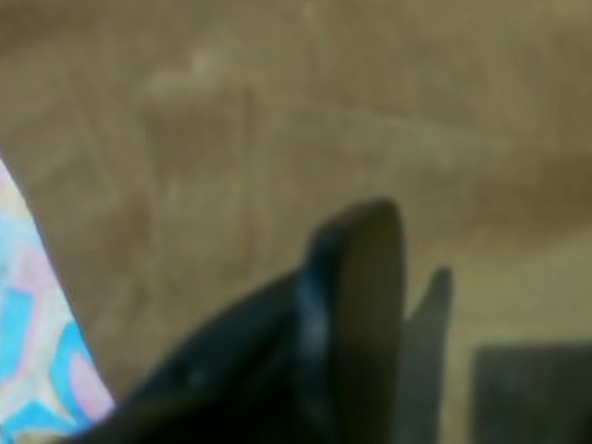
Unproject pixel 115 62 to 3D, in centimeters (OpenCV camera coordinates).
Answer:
(-3.8, -3.6, 20.5)

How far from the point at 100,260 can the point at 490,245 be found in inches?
3.53

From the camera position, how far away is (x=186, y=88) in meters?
0.20

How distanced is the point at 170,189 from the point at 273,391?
12.0 cm

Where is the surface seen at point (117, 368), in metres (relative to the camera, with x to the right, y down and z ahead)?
(-0.038, 0.034, 0.198)

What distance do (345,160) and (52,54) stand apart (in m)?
0.07

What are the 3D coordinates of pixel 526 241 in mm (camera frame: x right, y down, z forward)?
(50, 4, 172)

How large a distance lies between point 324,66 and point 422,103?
2.4 cm

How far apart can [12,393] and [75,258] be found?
3.5 centimetres

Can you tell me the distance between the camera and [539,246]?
171 mm

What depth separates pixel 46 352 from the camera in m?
0.21

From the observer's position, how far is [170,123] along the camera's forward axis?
20.0 cm

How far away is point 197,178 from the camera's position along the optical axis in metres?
0.20

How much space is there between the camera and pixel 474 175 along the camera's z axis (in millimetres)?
177

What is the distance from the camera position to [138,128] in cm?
20.3

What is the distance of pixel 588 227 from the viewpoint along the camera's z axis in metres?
0.17

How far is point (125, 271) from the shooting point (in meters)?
0.20

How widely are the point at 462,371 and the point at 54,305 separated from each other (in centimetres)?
9.6
